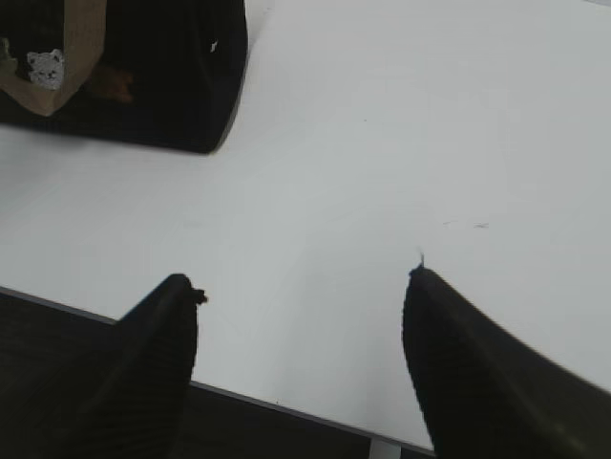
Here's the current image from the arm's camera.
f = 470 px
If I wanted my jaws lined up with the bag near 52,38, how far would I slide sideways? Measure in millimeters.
175 mm left.
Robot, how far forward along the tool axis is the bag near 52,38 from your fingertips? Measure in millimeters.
265 mm.
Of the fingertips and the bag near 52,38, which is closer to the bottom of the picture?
The fingertips.
